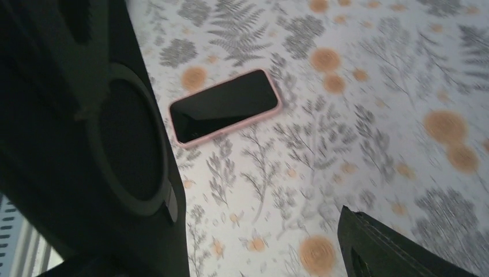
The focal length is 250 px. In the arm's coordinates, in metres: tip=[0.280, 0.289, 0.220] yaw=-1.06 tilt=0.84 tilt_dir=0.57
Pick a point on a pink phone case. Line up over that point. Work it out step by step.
Pink phone case: pixel (270, 112)
Where the gripper would land: (265, 239)
Offset right in the picture ≈ 0.010 m
Offset up in the picture ≈ 0.156 m
Picture right, in the arm's axes = (cos(yaw), sin(yaw)) = (cos(-1.06), sin(-1.06)) = (0.489, -0.872)
Picture up, in the arm's axes = (-sin(yaw), cos(yaw)) = (0.872, 0.489)
Move = offset right × picture right + offset up × picture up = 0.010 × (0.489, -0.872) + 0.156 × (0.872, 0.489) = (0.141, 0.068) m
Target = tip + move = (0.280, 0.289) + (0.141, 0.068) = (0.421, 0.357) m
Length of the move = √(0.141² + 0.068²) = 0.157 m
Lined up to begin with (within 0.02 m)? 0.157 ≥ 0.02, so no
